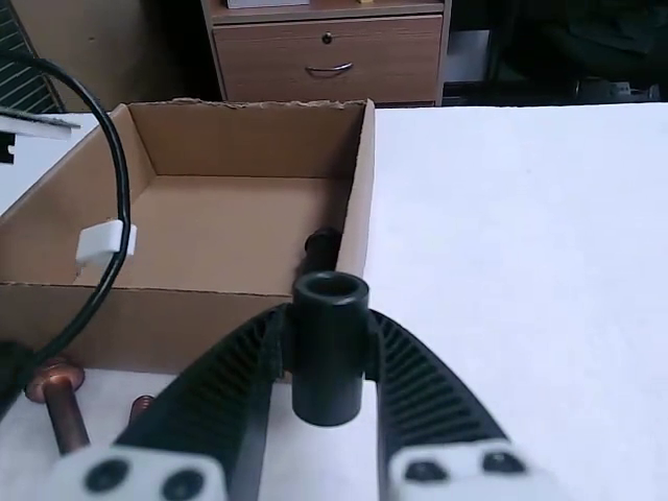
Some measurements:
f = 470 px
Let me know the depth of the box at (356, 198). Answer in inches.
That's 7.5 inches.
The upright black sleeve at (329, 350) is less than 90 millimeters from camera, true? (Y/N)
N.
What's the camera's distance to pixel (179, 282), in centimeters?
I'd say 22.9 centimeters.
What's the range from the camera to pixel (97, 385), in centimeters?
It's roughly 19.1 centimeters from the lens.
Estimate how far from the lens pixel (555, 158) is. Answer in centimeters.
Around 28.5 centimeters.
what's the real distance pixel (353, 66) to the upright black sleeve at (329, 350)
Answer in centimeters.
~83.0 centimeters
